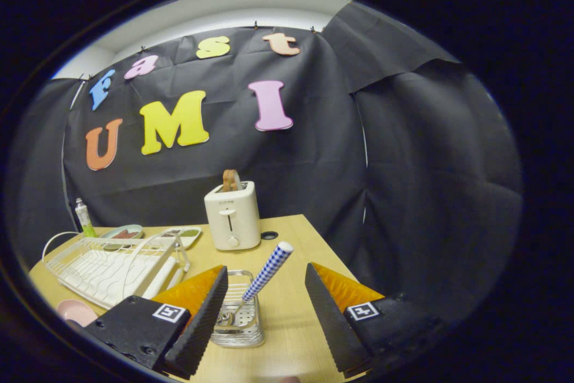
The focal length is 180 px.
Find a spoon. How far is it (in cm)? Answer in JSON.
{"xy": [262, 281], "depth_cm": 13.5}
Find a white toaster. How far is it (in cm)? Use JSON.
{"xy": [232, 215], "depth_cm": 39.0}
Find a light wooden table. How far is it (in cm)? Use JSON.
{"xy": [294, 325], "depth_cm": 16.8}
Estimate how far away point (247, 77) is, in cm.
61.1
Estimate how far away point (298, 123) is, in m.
0.681
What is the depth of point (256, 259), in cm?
36.4
